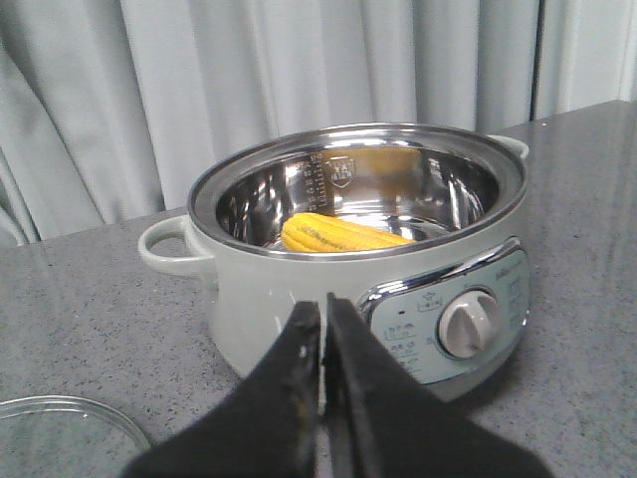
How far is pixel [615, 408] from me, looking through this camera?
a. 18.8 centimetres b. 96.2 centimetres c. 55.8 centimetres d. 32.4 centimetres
d
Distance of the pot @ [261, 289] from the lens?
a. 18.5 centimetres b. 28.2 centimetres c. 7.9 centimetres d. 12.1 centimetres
b
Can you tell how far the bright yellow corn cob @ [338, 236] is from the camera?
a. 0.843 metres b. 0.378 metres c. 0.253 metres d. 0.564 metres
b
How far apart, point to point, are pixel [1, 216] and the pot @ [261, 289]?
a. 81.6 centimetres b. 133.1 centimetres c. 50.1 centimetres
c
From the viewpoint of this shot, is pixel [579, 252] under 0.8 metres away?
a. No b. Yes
b
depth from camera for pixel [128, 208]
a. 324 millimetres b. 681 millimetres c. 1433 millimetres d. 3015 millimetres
b
